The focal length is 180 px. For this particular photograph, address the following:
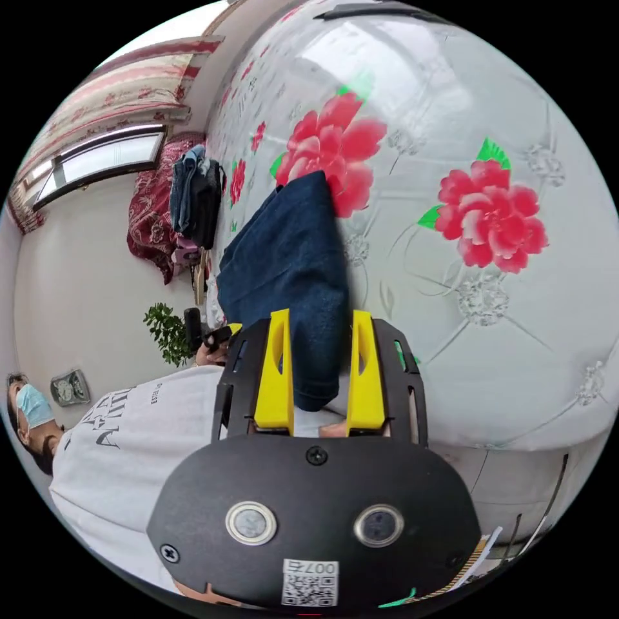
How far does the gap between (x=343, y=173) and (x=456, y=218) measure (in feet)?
0.398

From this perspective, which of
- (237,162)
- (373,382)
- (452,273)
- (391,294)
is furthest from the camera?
(237,162)

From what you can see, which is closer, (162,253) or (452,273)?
(452,273)

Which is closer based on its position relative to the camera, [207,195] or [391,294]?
[391,294]

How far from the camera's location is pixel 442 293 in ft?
0.358

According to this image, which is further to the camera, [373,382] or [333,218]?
[333,218]

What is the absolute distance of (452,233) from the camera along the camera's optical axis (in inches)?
3.63

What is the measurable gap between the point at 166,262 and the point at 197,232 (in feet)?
2.973

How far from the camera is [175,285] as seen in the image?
1.340m

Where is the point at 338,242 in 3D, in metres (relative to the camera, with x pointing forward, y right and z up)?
(0.174, 0.031, 0.075)

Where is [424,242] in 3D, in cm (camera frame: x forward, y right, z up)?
(11.1, 8.6, 5.4)

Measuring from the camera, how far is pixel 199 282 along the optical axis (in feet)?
3.463

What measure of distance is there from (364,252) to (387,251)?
0.078 feet

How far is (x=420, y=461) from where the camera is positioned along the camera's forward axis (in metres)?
0.039

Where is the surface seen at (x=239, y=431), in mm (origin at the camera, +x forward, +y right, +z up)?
(57, -25, -43)

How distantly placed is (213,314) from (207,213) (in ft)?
1.555

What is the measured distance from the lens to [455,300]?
102mm

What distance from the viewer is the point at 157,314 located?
86.8cm

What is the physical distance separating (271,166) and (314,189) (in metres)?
0.178

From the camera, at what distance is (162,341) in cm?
96.4

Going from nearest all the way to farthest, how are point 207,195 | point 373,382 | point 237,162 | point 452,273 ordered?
point 373,382
point 452,273
point 237,162
point 207,195

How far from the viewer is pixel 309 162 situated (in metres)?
0.185

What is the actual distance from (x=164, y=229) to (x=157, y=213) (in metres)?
0.137
